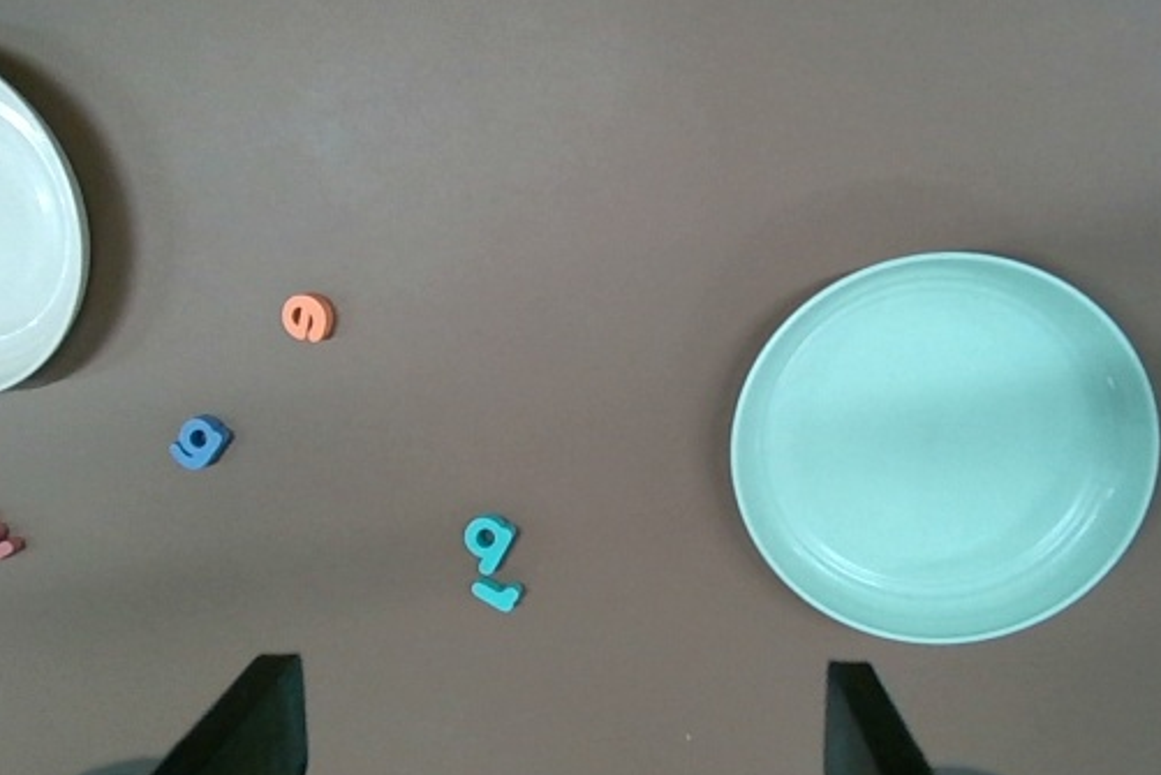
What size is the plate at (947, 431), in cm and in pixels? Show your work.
Actual size ≈ 19.7 cm
Edges: (731, 447), (1157, 447)
Size in the image = 1157 - 731 = 426 px
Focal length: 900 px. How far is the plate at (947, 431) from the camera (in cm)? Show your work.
Distance = focal length × actual size / size in the image = 900 × 19.7 / 426 = 41.6 cm
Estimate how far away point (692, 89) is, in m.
0.43
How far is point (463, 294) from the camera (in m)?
0.47
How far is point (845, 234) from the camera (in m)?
0.43
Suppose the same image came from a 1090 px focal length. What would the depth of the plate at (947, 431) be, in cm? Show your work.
Distance = focal length × actual size / size in the image = 1090 × 19.7 / 426 = 50.4 cm
